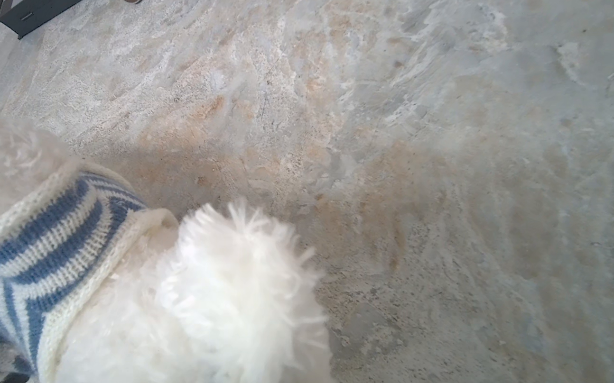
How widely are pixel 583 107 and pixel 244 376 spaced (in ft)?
0.66

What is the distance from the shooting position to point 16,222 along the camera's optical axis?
0.09 metres

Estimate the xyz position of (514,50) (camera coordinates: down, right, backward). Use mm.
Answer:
(-73, 109, -206)

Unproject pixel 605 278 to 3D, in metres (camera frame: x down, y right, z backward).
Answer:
(0.034, 0.122, -0.168)

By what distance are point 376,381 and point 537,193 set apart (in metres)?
0.12

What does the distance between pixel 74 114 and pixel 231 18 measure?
0.20 meters

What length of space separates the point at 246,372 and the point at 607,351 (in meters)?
0.16

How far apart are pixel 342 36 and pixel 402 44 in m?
0.04

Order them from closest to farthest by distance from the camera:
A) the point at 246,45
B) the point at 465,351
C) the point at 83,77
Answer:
the point at 465,351 → the point at 246,45 → the point at 83,77

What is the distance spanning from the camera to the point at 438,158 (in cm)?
19.8

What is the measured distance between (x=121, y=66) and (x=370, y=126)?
267mm

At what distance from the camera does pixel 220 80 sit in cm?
26.0

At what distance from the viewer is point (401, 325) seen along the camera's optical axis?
0.18 meters

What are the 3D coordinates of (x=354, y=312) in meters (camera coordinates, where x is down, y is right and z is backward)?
(0.062, 0.023, -0.186)

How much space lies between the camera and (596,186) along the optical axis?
0.18 m

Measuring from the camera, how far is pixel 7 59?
39.3 centimetres

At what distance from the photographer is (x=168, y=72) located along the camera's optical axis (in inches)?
11.10

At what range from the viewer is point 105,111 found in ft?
0.96

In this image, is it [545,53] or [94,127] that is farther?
[94,127]

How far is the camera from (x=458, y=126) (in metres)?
0.20

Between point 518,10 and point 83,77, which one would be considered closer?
point 518,10

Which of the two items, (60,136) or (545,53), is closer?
(545,53)

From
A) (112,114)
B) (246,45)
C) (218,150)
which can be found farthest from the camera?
(112,114)
